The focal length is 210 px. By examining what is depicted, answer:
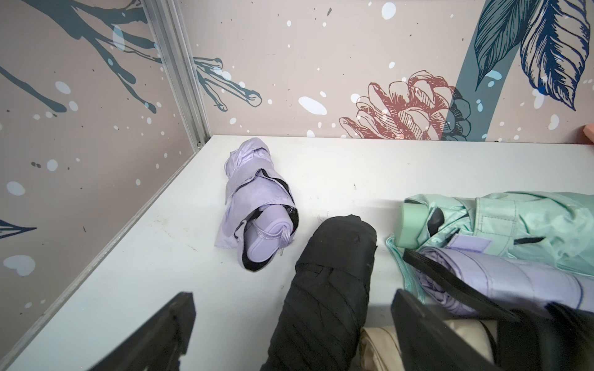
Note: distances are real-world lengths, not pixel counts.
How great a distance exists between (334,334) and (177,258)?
7.34 inches

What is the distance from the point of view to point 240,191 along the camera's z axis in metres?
0.245

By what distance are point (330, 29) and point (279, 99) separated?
15.7 cm

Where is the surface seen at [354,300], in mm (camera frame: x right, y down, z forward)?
(43, 81, 160)

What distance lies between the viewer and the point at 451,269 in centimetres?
16.0

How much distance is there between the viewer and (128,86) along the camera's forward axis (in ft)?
1.085

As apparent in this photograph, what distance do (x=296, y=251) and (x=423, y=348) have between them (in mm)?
169

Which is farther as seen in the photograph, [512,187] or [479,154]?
[479,154]

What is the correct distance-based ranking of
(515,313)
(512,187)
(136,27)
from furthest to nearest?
(136,27) → (512,187) → (515,313)

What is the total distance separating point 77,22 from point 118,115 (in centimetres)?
11.2

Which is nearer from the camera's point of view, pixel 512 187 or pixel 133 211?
pixel 512 187

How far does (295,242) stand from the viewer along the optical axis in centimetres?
24.8

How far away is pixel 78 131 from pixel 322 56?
15.90 inches

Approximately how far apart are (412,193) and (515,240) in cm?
12.8

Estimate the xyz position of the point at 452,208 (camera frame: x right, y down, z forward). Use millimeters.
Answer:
(147, 20, 200)

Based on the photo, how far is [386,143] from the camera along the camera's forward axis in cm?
41.6

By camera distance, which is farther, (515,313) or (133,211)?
(133,211)

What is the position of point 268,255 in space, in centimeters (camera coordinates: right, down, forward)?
(-2.8, 6.3, 20.4)

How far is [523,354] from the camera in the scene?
0.116m

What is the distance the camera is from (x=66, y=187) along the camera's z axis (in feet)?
0.842

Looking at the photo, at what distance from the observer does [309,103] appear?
0.456 metres

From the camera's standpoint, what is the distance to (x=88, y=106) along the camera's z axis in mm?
276

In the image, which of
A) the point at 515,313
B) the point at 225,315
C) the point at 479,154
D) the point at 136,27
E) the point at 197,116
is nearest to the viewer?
the point at 515,313
